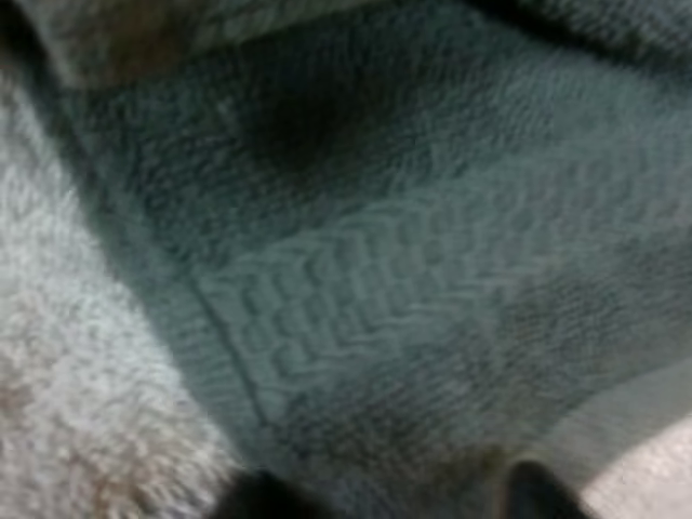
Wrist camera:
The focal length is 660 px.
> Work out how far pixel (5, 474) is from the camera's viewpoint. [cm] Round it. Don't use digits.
Ten centimetres
